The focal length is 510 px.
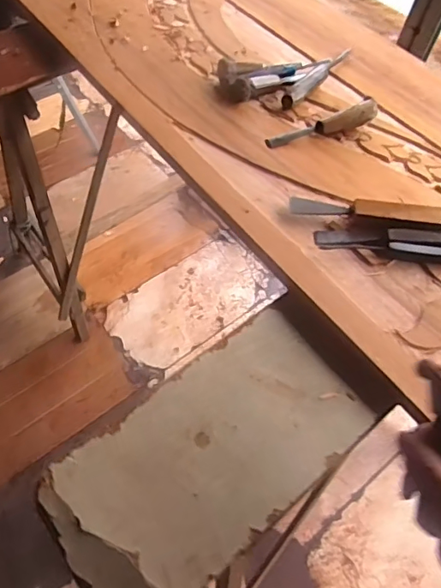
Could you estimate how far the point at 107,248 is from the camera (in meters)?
1.800

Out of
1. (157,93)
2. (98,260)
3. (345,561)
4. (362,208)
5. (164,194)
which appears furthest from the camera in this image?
(164,194)

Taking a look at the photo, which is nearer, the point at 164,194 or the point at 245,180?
the point at 245,180

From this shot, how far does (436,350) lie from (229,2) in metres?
0.861

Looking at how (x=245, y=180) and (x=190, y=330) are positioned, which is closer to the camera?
(x=245, y=180)

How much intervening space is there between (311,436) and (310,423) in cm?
1.6

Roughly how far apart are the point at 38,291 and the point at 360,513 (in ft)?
3.851

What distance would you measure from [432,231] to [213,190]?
32.4cm

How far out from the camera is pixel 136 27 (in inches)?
39.02

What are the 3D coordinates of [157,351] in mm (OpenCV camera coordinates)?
(-205, 181, 1640)

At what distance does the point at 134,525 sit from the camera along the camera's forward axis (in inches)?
21.59

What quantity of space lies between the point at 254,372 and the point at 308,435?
9.7 centimetres

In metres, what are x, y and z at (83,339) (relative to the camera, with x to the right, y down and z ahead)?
(-0.437, 0.141, 1.592)

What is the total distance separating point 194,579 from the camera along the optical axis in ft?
1.738

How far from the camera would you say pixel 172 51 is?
0.979 m

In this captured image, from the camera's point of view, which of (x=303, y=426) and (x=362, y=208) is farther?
(x=362, y=208)

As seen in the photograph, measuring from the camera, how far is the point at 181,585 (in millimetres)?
524

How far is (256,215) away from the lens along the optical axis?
2.502 ft

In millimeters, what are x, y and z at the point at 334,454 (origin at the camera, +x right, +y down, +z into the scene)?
(129, 183, 616)

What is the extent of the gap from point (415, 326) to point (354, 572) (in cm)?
94.7

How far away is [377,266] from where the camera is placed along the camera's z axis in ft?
2.451

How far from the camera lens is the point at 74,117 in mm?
2025

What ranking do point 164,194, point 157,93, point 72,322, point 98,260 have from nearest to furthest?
point 157,93
point 72,322
point 98,260
point 164,194
